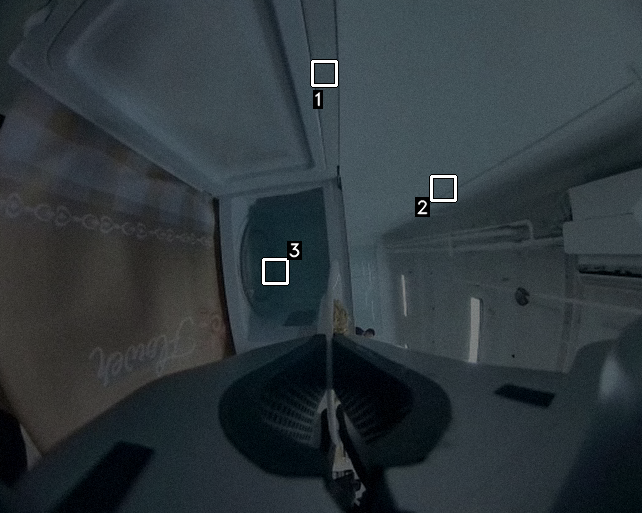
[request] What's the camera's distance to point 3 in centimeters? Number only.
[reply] 53.5
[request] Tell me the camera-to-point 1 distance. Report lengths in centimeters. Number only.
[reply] 11.5
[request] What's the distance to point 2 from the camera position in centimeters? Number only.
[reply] 135.7
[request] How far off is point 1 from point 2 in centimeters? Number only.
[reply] 167.0
